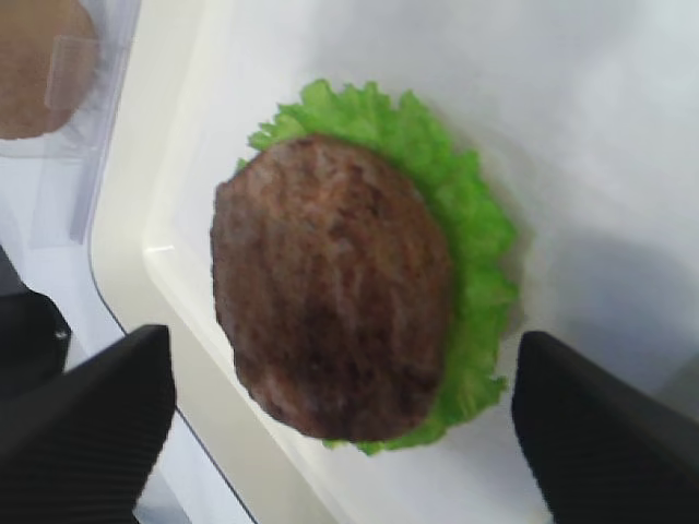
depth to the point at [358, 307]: 137 mm
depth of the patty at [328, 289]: 140 mm
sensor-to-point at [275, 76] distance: 209 mm
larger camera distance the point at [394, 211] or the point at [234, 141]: the point at [234, 141]
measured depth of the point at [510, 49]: 148 mm
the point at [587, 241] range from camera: 142 mm
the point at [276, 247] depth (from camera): 148 mm
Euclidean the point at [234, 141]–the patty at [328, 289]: 116 mm
